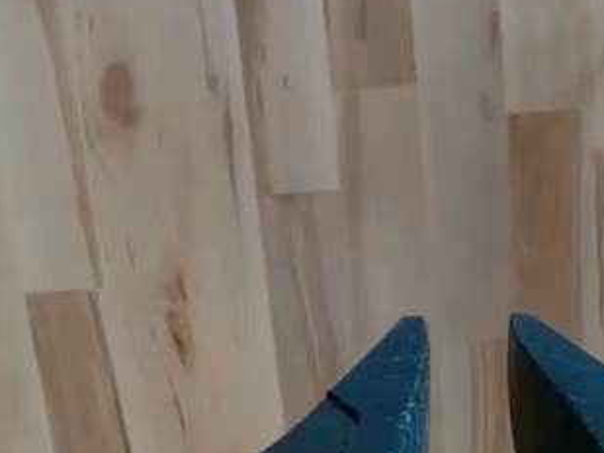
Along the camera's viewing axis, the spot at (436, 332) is 33.6cm out.
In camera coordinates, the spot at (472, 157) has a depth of 31.9cm.
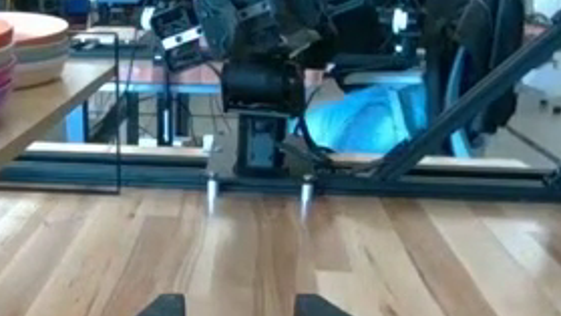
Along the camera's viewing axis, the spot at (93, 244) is 59.2cm out.
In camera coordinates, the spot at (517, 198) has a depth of 79.6cm.
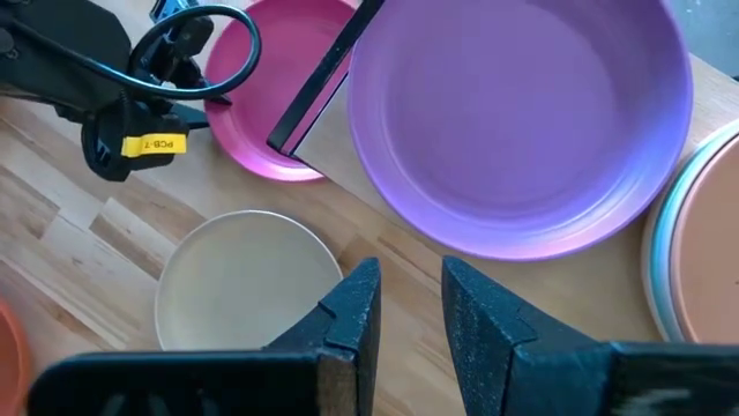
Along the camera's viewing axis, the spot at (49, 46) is 20.6cm out.
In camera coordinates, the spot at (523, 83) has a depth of 24.4cm.
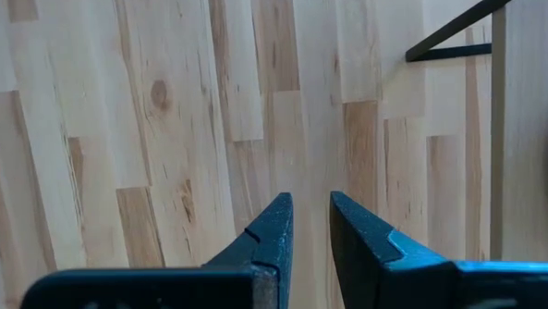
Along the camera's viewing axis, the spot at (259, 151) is 33.6cm out.
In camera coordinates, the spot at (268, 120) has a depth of 33.1cm.
